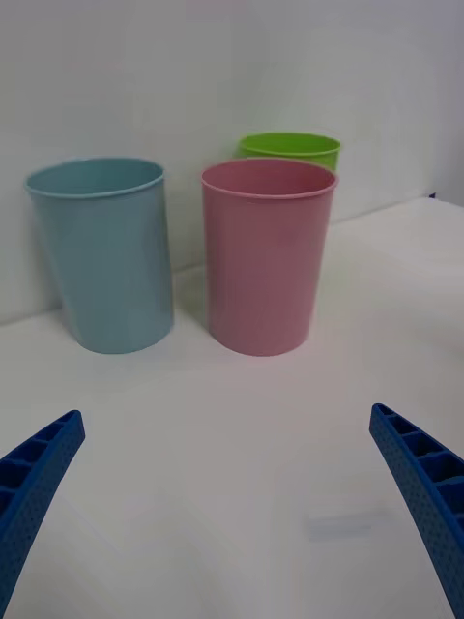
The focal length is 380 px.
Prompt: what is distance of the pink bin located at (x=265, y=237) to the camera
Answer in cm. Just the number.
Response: 41

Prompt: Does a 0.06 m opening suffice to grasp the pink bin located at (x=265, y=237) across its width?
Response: nope

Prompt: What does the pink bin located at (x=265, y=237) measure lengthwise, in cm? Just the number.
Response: 27

